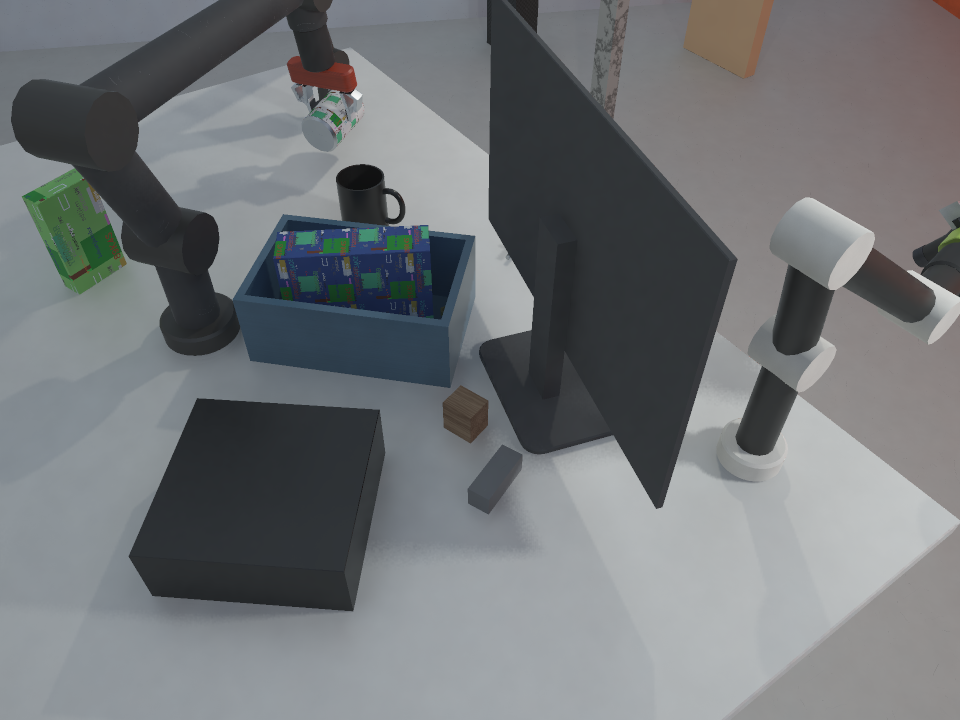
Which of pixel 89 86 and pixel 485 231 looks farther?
pixel 485 231

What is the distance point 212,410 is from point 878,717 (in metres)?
1.48

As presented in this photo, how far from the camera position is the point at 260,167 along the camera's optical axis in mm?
1524

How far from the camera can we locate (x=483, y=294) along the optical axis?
1.27m

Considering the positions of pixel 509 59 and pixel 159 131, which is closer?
pixel 509 59

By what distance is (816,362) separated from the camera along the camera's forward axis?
0.87 m

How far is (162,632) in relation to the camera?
0.88m

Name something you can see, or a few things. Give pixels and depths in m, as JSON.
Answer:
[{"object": "block", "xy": [465, 414], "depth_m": 1.030}]

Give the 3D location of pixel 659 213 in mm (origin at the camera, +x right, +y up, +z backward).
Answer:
(162, 132, -718)

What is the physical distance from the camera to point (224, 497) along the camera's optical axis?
0.90 meters

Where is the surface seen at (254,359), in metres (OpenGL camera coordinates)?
(-0.330, 0.001, -1.163)

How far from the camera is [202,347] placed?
3.803 feet

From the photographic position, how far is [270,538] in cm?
85.8

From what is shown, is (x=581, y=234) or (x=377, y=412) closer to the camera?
(x=581, y=234)

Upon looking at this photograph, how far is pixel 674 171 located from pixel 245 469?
248.7cm

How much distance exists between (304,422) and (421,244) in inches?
12.15

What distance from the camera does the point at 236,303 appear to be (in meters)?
1.08

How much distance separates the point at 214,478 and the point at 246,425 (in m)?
0.08
